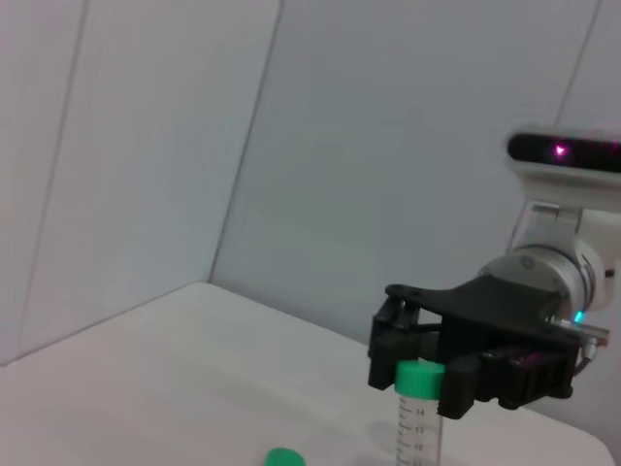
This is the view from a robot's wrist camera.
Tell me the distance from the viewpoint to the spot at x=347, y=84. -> 31.1in.
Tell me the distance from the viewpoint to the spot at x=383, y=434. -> 23.4in.
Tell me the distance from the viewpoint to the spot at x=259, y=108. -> 32.5in.
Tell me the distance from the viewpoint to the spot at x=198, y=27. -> 23.5in.
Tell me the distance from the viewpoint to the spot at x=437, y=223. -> 31.1in.
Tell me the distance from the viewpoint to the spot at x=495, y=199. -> 30.2in.
